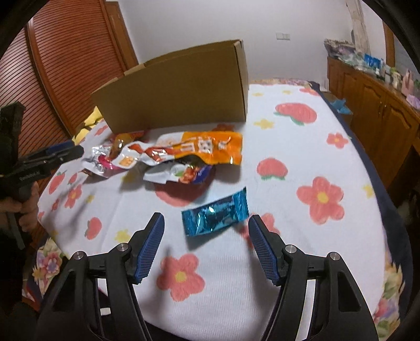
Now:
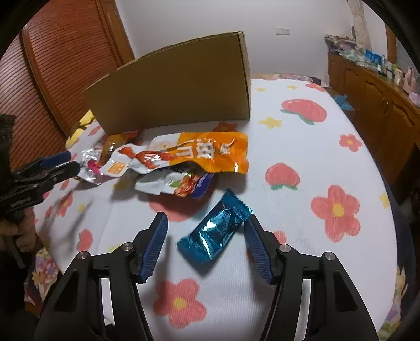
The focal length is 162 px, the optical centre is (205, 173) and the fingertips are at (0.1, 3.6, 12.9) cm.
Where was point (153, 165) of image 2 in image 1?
[160, 158]
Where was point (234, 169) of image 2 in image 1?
[229, 161]
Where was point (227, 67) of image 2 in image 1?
[225, 75]
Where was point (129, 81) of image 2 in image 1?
[136, 85]
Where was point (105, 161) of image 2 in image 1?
[115, 156]
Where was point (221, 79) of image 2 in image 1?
[220, 86]
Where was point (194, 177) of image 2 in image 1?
[195, 168]
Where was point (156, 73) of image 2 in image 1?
[161, 79]
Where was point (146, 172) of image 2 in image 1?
[154, 164]
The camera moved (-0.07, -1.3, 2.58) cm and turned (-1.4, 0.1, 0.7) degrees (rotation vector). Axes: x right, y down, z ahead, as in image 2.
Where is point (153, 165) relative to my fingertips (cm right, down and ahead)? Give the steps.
Match in image 1: (160, 158)
Lens distortion: small
Without the rotation = (160, 158) rotated by (1.4, -0.1, -0.7) degrees = (159, 155)
Parallax in y = 155 - 165 = -10 px
Pixels from centre = 155 - 173 = -18 px
Depth = (focal length * move down - pixels from centre * move ahead) / parallax = (162 * (-1.3) - (-18) * 2.58) / (-10) = (-210.6 - (-46.44)) / (-10) = -164.16 / (-10) = 16.4 cm
Right of the camera ≈ -5.5 cm
Down from the camera ≈ -0.9 cm
Offset = (right, down, depth) - fingertips = (-5.5, -0.9, 16.4) - (0.1, 3.6, 12.9) = (-5.6, -4.5, 3.5) cm
Between the fingers? no
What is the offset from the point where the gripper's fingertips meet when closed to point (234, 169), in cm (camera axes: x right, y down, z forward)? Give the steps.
Match in image 1: (229, 161)
Lens distortion: small
Without the rotation = (229, 161) rotated by (1.4, -0.1, -0.7) degrees = (229, 157)
Parallax in y = 157 - 169 = -12 px
Pixels from centre = 157 - 173 = -16 px
Depth = (focal length * move down - pixels from centre * move ahead) / parallax = (162 * (-1.3) - (-16) * 2.58) / (-12) = (-210.6 - (-41.28)) / (-12) = -169.32 / (-12) = 14.1 cm
Right of the camera = (x - centre x) * depth / focal length = (234 - 205) * 14.1 / 162 = 2.5 cm
Down from the camera = (y - centre y) * depth / focal length = (169 - 173) * 14.1 / 162 = -0.3 cm
Offset = (right, down, depth) - fingertips = (2.5, -0.3, 14.1) - (0.1, 3.6, 12.9) = (2.4, -3.9, 1.2) cm
Between the fingers? no
